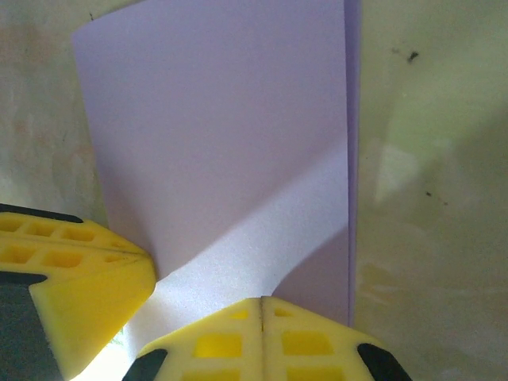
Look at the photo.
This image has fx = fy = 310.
Question: In gripper coordinates, how is the paper located at (216,98) offset from the fingertips? Measure in centimeters. Just the number. Positive means left and up and forward.
Answer: (+1.3, +5.9, +2.2)

